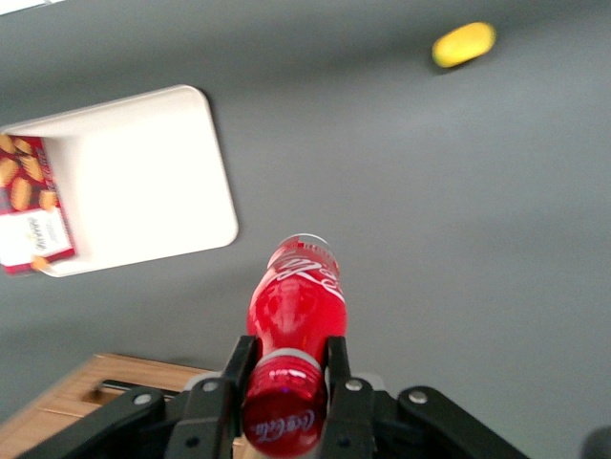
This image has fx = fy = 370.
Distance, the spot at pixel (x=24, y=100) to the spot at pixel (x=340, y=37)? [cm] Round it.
approximately 53 centimetres
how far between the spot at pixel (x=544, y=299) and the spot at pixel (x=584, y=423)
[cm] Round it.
approximately 25 centimetres
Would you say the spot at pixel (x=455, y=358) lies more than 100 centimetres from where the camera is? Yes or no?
no
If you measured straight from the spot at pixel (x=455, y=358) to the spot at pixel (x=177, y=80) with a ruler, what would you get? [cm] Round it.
approximately 66 centimetres
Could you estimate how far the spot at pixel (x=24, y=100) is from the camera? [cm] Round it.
approximately 60 centimetres
